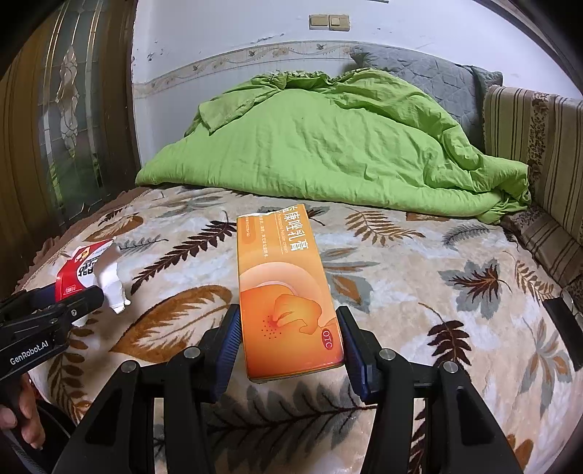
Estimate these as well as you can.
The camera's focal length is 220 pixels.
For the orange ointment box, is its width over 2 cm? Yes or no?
yes
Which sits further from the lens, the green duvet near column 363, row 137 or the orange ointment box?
the green duvet
